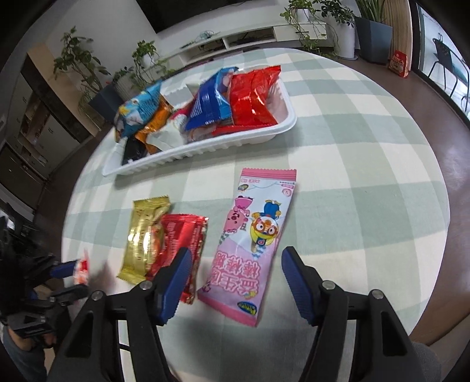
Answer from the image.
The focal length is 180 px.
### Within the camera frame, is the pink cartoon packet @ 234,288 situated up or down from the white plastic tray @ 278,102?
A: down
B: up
A

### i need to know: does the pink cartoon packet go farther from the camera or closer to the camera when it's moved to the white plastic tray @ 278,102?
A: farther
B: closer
A

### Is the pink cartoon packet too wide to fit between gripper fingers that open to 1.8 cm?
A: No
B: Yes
B

